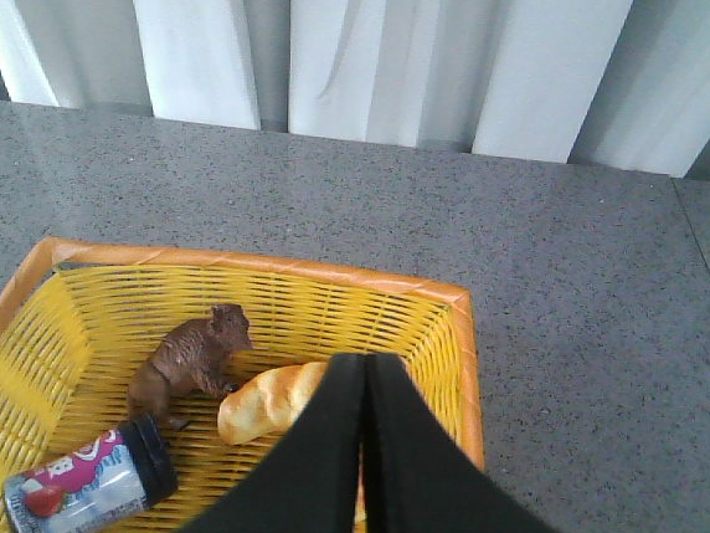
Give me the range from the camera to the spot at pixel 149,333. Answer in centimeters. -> 42.2 centimeters from the camera.
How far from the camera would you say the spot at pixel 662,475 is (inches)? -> It's about 16.3 inches away.
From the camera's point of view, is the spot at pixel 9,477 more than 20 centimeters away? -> Yes
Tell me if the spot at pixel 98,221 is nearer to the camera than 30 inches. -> Yes
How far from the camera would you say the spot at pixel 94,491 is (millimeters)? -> 326 millimeters from the camera.
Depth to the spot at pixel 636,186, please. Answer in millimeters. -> Roughly 594 millimeters from the viewpoint.
